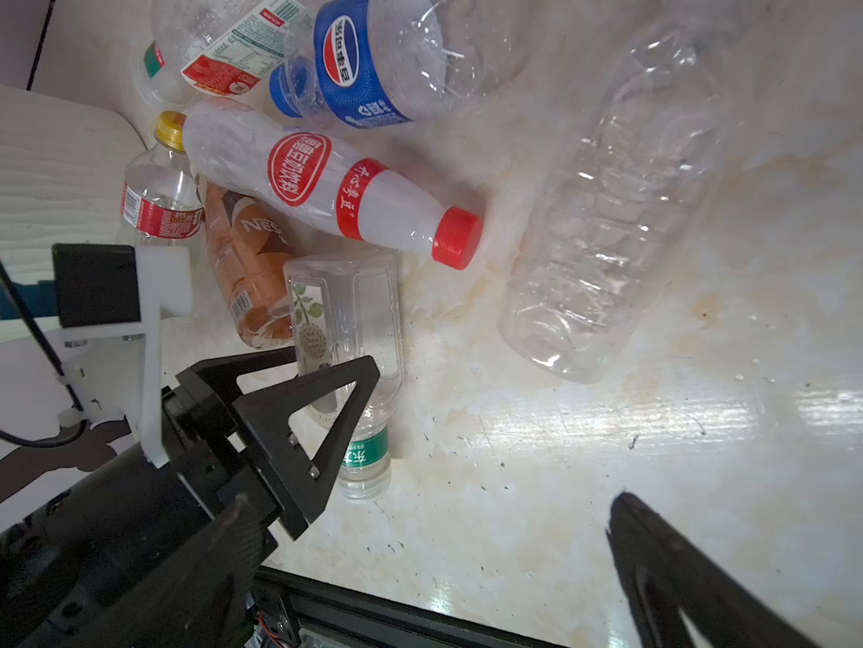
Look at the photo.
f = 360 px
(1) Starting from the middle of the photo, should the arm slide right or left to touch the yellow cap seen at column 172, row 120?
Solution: left
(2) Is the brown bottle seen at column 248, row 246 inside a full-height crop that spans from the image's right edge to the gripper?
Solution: no
